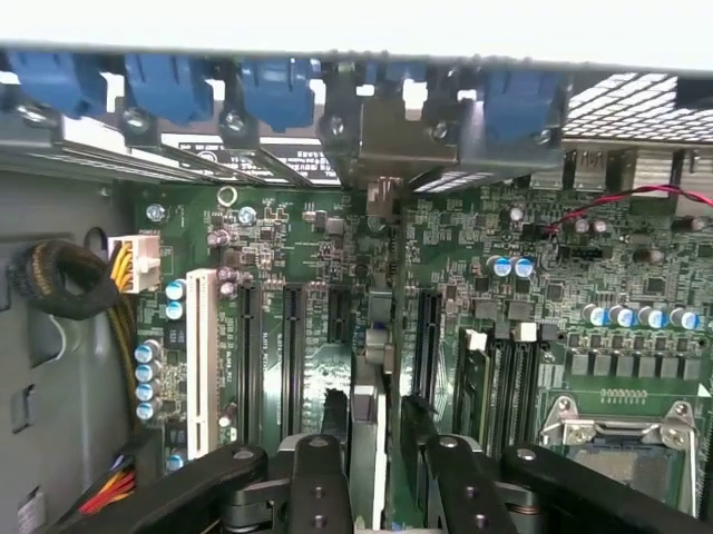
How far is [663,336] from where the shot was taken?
0.20m

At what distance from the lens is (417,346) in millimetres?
201

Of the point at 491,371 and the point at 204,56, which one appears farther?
the point at 491,371

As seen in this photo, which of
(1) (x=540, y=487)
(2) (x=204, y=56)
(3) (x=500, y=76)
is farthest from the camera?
(1) (x=540, y=487)

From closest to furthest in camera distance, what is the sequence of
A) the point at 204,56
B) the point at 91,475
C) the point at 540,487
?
1. the point at 204,56
2. the point at 540,487
3. the point at 91,475

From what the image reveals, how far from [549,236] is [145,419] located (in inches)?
7.86

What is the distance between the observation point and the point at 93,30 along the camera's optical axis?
1.85 inches

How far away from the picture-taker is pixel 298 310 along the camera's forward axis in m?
0.20

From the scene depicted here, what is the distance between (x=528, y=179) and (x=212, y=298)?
0.14 m

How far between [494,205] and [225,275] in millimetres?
123

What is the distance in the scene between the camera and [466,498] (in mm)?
80

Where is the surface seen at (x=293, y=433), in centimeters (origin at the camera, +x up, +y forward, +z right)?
(-7.7, 20.8, -2.9)

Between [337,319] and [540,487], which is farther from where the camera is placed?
[337,319]

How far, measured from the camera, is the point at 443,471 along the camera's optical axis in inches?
3.61

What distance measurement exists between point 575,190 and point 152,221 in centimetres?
18.4

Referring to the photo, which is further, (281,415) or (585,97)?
(281,415)

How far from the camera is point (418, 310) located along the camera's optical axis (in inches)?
7.87

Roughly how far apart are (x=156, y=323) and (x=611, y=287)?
0.690 feet

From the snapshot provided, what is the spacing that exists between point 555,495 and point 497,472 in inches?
0.55

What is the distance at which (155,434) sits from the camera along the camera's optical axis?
20.3 cm

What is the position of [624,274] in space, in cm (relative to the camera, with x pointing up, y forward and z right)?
(-0.1, 19.9, 12.3)

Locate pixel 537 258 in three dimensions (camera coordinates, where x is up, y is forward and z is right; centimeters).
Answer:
(0.6, 19.9, 8.3)

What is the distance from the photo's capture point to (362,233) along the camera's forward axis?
198 mm
